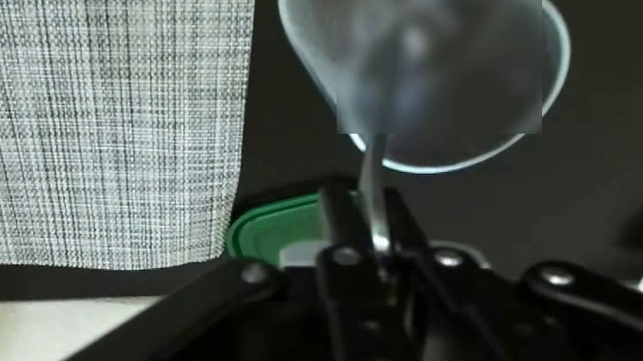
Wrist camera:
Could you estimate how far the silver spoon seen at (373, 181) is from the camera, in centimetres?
Close to 17.0 centimeters.
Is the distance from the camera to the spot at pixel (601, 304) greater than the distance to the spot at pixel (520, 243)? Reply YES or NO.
NO
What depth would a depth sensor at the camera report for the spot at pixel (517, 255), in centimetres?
That's 45.4 centimeters.
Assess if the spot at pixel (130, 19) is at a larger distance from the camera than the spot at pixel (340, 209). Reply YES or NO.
YES
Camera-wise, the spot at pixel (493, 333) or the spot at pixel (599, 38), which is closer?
The spot at pixel (493, 333), by the look of it.
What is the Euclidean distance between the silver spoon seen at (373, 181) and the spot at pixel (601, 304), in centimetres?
Roughly 6.4 centimeters.
